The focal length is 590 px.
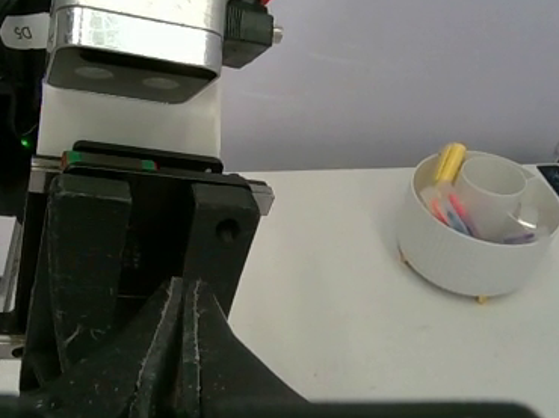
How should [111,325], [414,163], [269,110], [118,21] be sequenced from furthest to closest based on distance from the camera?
1. [414,163]
2. [269,110]
3. [111,325]
4. [118,21]

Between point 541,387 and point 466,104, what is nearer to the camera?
point 541,387

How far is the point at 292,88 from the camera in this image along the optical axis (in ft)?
2.457

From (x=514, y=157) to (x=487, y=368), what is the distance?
406mm

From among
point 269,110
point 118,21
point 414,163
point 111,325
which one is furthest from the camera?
point 414,163

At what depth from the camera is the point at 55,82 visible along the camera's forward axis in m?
0.157

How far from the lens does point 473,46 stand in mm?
755

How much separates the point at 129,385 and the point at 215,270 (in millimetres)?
100

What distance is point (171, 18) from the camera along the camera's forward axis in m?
0.139

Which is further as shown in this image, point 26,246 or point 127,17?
point 26,246

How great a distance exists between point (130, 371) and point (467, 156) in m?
0.596

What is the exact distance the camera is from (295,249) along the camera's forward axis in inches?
26.46

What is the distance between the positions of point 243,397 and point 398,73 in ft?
2.382

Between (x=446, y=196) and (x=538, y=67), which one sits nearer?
(x=446, y=196)

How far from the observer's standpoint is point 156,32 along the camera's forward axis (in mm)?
137

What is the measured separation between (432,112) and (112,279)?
2.312 ft

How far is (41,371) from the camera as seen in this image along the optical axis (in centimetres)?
18.8

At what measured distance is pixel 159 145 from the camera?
7.23 inches

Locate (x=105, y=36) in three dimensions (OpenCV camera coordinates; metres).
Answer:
(-0.040, -0.039, 0.132)

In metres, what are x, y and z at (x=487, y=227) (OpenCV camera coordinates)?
(0.197, 0.018, 0.594)

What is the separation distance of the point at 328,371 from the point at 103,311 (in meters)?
0.419

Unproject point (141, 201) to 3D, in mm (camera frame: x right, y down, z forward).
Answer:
(-42, -2, 177)

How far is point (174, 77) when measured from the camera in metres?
0.146
